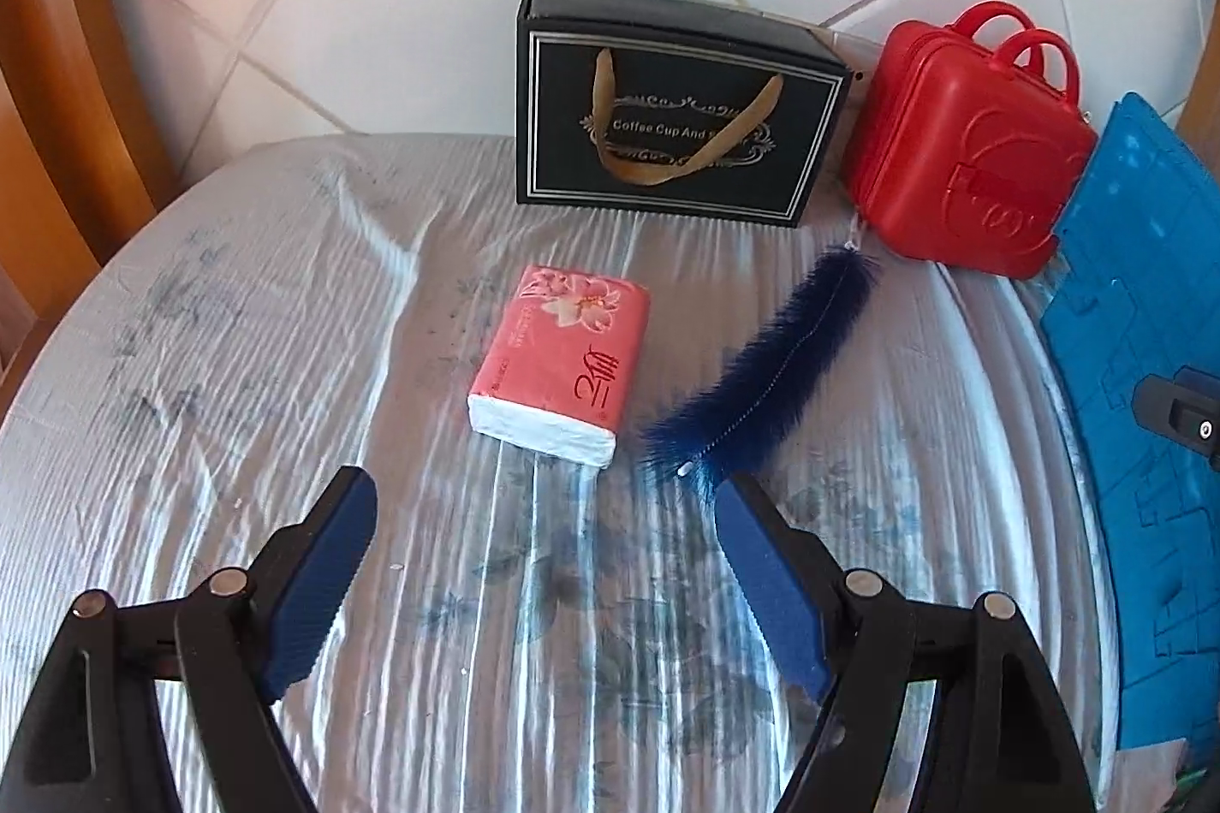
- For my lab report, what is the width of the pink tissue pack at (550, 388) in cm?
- approximately 8.6 cm
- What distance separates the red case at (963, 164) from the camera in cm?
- approximately 33.4 cm
